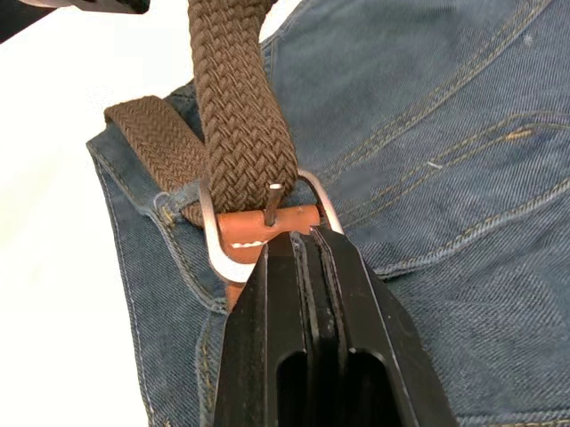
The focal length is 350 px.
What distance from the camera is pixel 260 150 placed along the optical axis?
100mm

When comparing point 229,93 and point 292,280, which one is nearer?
point 292,280

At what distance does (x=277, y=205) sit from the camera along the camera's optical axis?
10.4 cm

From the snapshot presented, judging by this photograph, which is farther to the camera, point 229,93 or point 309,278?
point 229,93

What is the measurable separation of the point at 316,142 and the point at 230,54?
0.09m

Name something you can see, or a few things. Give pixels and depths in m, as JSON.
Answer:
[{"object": "buckle", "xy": [214, 259], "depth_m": 0.095}, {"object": "prong", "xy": [270, 202], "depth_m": 0.101}]

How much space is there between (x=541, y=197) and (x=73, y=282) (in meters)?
0.23

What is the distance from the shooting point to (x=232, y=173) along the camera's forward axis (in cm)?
10.5

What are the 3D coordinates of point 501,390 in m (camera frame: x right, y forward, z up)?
(0.050, 0.080, -0.042)

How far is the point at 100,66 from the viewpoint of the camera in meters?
0.37

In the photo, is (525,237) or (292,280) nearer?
(292,280)

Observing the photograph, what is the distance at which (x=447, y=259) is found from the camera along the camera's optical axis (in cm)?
10.4

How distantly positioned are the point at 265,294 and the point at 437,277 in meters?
0.06

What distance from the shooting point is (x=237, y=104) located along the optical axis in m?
0.11

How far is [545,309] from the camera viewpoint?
8.9 centimetres

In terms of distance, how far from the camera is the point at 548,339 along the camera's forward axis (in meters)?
0.09

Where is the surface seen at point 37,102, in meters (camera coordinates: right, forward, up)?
(-0.261, 0.371, 0.112)

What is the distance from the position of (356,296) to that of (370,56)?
0.620ft
